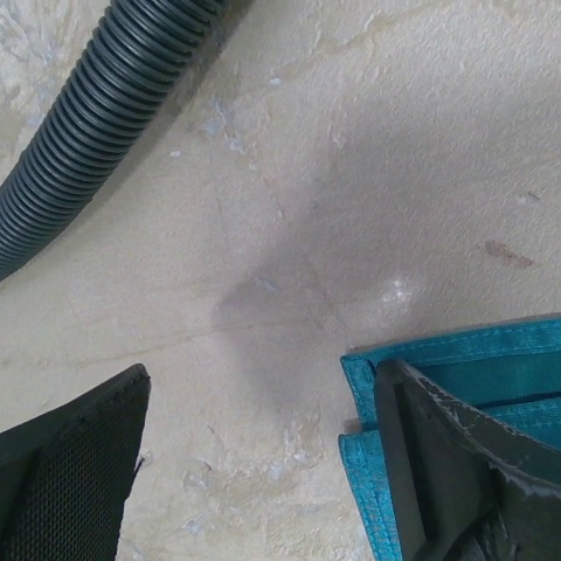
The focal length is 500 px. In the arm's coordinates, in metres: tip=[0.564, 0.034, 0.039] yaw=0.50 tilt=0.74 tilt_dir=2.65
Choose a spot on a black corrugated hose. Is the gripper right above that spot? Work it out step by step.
Black corrugated hose: pixel (149, 35)
Spot straight below the gripper: (298, 350)
Offset right in the image ≈ -0.031 m
Offset up in the image ≈ 0.092 m
Image right, in the arm's axes = (cos(yaw), sin(yaw)) = (cos(0.50), sin(0.50)) = (0.878, 0.479)
Image up, in the arm's axes = (-sin(yaw), cos(yaw)) = (-0.479, 0.878)
Move = offset right * image right + offset up * image up = -0.031 * (0.878, 0.479) + 0.092 * (-0.479, 0.878) = (-0.071, 0.066) m
Target = tip + move = (0.564, 0.034) + (-0.071, 0.066) = (0.493, 0.100) m
Distance to move = sqrt((-0.071)^2 + 0.066^2) = 0.097 m
Lined up (within 0.02 m)? 0.097 >= 0.02, so no
